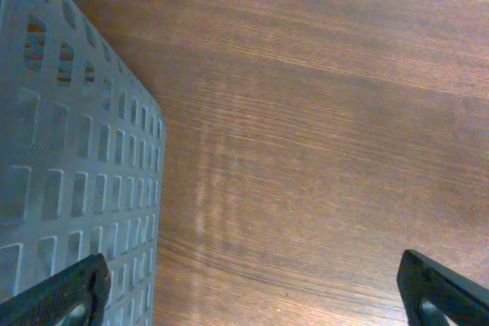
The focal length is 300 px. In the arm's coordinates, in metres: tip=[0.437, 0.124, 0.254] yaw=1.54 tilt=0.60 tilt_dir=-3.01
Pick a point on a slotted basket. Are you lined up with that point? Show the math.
Slotted basket: at (55, 182)
Going straight down, the gripper lands at: (279, 221)
Error right in the image ≈ -0.113 m
Error up in the image ≈ 0.031 m
Image right, in the arm's axes = (cos(yaw), sin(yaw)) = (cos(1.54), sin(1.54)) = (0.031, 1.000)
Image up, in the arm's axes = (-sin(yaw), cos(yaw)) = (-1.000, 0.031)
Move = error right × image right + error up × image up = -0.113 × (0.031, 1.000) + 0.031 × (-1.000, 0.031) = (-0.035, -0.112) m
New position = tip + move = (0.437, 0.124) + (-0.035, -0.112) = (0.402, 0.012) m
Length of the move = √((-0.035)² + (-0.112)²) = 0.117 m
Lined up (within 0.02 m)? 0.117 ≥ 0.02, so no
